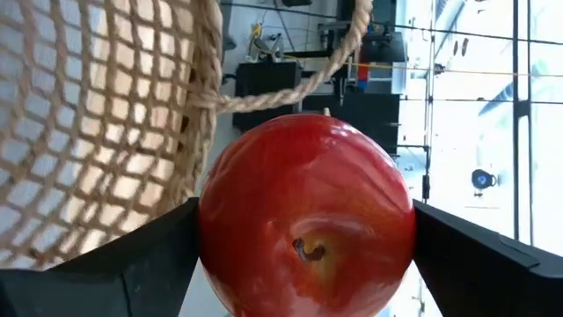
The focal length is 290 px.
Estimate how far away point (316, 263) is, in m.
0.08
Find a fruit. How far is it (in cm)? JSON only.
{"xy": [305, 224], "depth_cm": 8.1}
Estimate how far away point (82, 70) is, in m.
0.25
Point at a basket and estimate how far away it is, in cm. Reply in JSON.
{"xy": [112, 101], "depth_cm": 25.5}
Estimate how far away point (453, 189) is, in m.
3.37
